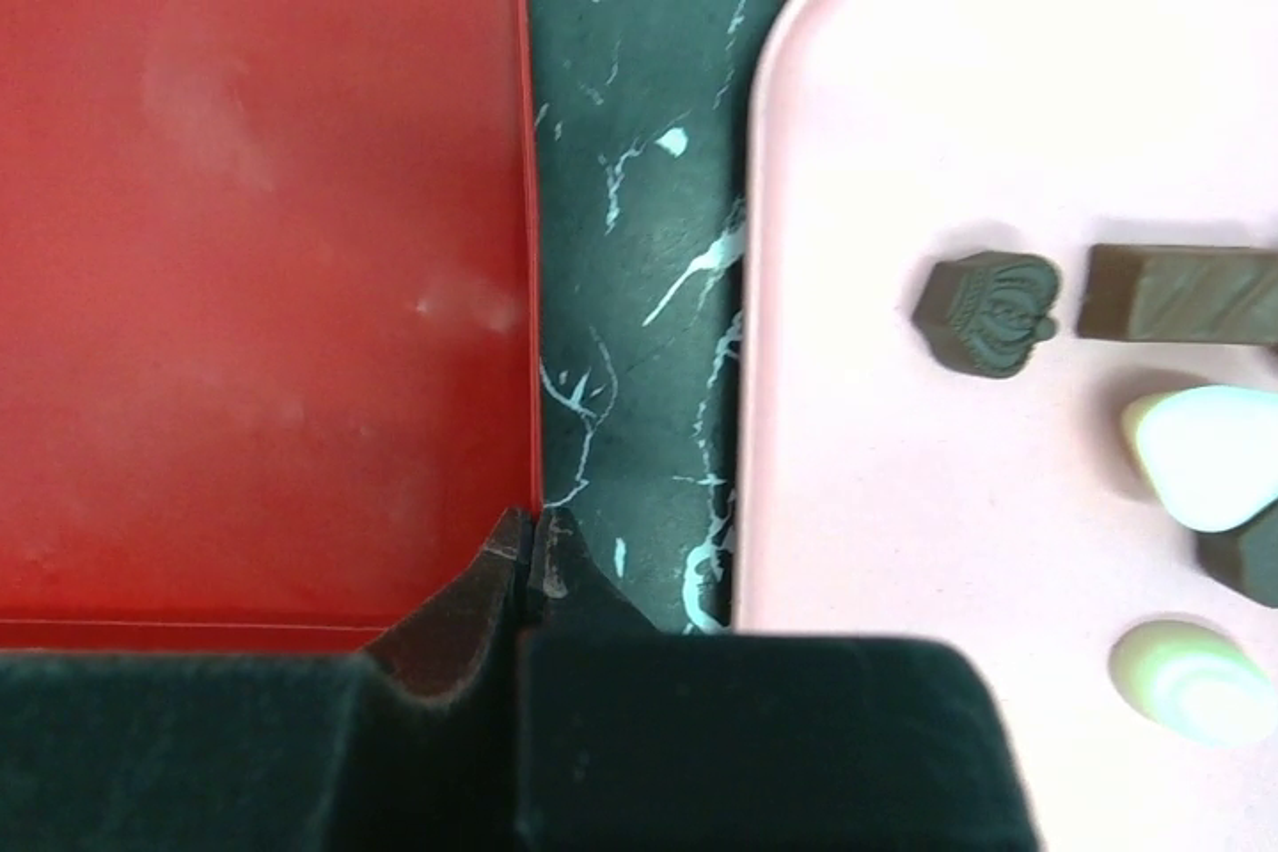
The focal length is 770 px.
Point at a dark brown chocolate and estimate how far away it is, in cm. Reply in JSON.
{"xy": [1174, 293], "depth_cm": 15.5}
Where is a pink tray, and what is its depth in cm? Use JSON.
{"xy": [1048, 128], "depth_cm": 16.0}
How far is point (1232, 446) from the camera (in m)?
0.16
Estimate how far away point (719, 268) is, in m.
0.17
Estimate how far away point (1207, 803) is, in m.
0.20
